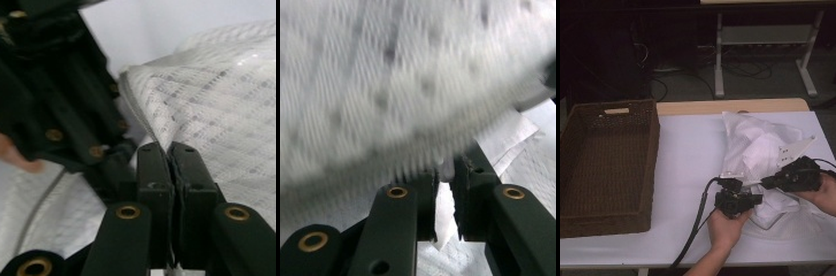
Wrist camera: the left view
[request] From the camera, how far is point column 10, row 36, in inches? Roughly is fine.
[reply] Roughly 5 inches from the viewpoint.
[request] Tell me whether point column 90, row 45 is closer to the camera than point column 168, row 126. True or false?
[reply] False
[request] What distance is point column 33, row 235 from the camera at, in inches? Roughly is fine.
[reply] 7 inches, roughly.
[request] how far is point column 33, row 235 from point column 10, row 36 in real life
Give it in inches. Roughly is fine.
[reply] Roughly 5 inches in a straight line.
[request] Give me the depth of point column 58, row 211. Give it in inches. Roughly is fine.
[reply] Maybe 7 inches.
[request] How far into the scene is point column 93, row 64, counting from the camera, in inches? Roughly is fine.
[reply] It's about 6 inches away.
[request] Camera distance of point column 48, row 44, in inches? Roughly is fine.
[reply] 5 inches, roughly.
